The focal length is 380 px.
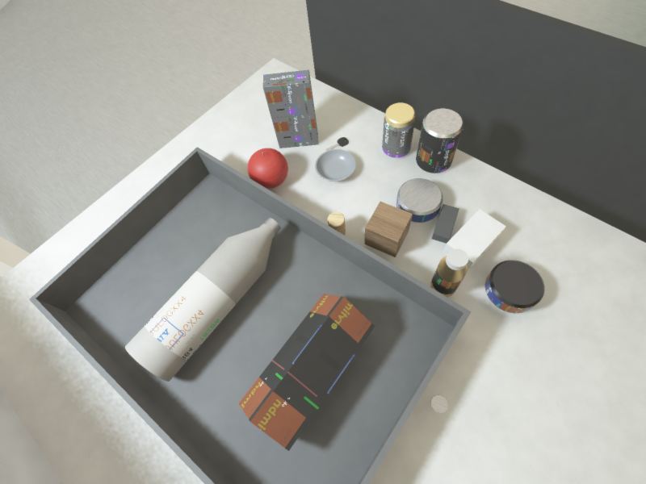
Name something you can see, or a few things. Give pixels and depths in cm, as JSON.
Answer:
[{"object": "coin", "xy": [439, 403], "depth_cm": 57.0}, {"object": "bottle", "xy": [450, 272], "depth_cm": 57.3}, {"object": "block", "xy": [445, 223], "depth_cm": 69.2}, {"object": "box", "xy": [306, 369], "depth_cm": 52.3}]

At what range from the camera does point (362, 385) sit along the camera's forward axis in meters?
0.591

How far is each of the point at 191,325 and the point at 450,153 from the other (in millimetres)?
559

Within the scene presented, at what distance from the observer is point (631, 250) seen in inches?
25.93

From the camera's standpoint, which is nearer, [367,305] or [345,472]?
[345,472]

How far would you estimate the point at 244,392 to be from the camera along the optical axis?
60.2 centimetres

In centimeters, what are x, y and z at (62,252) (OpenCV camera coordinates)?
(-52.9, 2.2, 76.3)

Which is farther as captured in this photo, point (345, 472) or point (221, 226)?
point (221, 226)

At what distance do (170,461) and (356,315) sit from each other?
14.05 inches

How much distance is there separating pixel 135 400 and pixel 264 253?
11.46 inches

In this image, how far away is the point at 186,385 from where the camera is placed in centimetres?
61.4

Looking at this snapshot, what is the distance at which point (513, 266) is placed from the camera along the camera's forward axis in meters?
0.627

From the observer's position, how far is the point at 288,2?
96.54 inches

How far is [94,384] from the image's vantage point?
0.632m

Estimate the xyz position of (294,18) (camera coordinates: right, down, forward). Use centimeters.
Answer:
(-18.0, -140.9, 236.3)

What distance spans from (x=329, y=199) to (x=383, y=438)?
0.439 meters

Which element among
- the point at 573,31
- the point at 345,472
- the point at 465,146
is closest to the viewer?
the point at 345,472

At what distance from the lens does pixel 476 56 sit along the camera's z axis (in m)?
0.791
